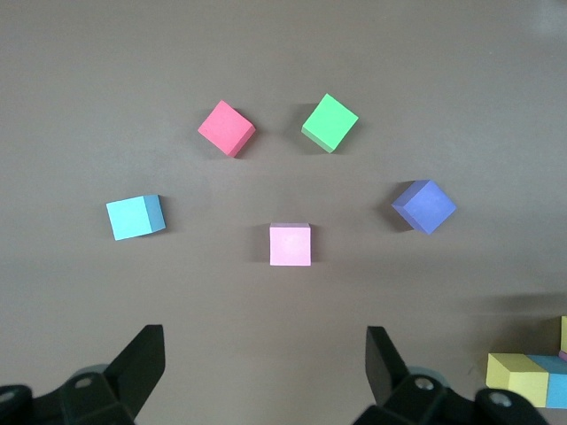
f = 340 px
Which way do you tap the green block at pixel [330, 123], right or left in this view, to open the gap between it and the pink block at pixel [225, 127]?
right

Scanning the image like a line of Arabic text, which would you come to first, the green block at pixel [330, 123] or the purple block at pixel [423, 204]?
the purple block

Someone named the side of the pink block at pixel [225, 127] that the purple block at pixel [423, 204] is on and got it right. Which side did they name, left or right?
right

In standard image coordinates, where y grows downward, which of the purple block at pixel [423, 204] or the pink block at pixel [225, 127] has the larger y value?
the purple block

